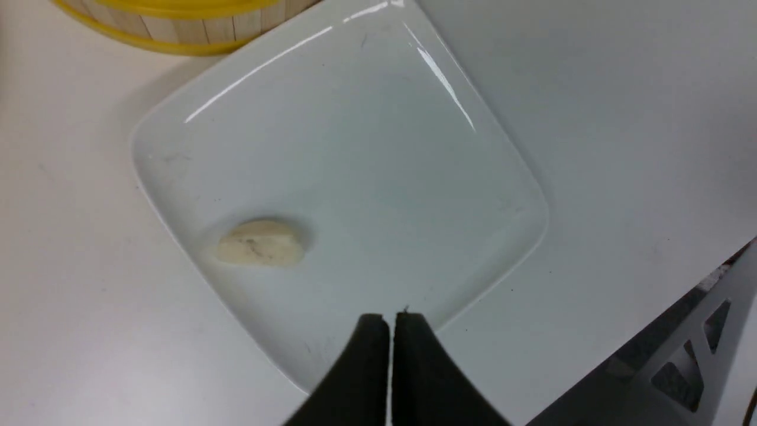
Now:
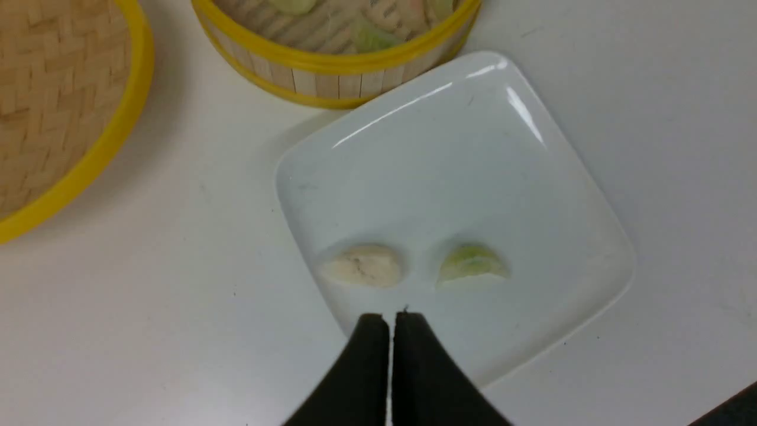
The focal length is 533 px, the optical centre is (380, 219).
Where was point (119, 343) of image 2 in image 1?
out of view
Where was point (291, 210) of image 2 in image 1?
[161, 188]
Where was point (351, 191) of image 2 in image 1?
[234, 158]
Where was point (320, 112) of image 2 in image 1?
[186, 60]
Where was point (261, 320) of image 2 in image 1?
[141, 320]
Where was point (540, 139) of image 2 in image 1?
[445, 84]
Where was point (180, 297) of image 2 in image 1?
[34, 304]
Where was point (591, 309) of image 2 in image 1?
[503, 264]
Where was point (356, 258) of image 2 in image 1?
[249, 239]
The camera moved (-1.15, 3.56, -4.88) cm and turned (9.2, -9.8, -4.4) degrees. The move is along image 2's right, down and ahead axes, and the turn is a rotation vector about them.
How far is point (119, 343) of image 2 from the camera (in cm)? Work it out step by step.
Same point in image 1: out of view, so can't triangulate
Depth ≈ 39.7 cm
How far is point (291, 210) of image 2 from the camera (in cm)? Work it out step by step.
Same point in image 1: (161, 188)
Lens distortion: small
Without the rotation = (161, 188) rotated by (-9.2, 9.8, 4.4) degrees = (261, 261)
Parallax in y = 261 − 210 = 51 px
Pixels from centre = 261 − 219 = 42 px
Depth = (focal length × move down − pixels from centre × move ahead) / parallax = (533 × 3.56 − 42 × (-4.88)) / 51 = (1897.48 − (-204.96)) / 51 = 2102.44 / 51 = 41.2 cm
